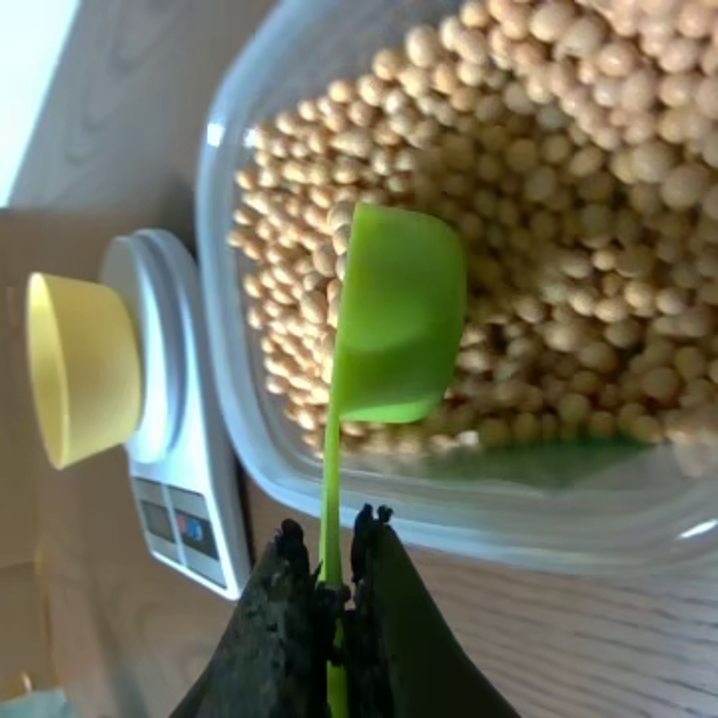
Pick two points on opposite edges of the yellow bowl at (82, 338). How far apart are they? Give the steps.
Actual span ≈ 9.9 cm
Opposite edges: (78, 282), (91, 455)
Span in pixels = √((91 − 78)² + (455 − 282)²) = 173 px
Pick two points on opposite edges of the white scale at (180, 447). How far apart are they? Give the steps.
Actual span ≈ 21.4 cm
Opposite edges: (146, 229), (199, 582)
Span in pixels = √((199 − 146)² + (582 − 229)²) = 357 px
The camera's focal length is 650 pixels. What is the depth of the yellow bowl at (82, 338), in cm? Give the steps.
Depth = focal length × actual span ÷ span in pixels = 650 × 9.9 ÷ 173 = 37.2 cm
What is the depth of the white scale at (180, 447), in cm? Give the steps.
Depth = focal length × actual span ÷ span in pixels = 650 × 21.4 ÷ 357 = 39.0 cm
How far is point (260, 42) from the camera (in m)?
0.16
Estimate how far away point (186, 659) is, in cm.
47.2
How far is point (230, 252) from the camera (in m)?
0.19
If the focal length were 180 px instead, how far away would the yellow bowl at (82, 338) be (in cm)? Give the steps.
Depth = focal length × actual span ÷ span in pixels = 180 × 9.9 ÷ 173 = 10.3 cm
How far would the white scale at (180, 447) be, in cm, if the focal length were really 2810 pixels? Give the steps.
Depth = focal length × actual span ÷ span in pixels = 2810 × 21.4 ÷ 357 = 168.4 cm
